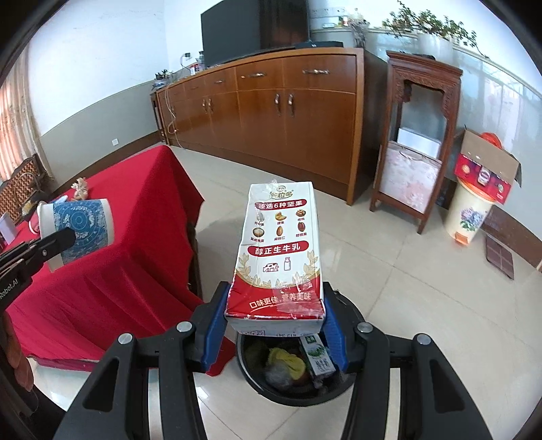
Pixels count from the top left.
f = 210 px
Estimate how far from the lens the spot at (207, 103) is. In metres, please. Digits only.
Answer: 1.312
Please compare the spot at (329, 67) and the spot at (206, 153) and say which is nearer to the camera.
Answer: spot at (329, 67)
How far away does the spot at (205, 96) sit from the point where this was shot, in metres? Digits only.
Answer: 1.279
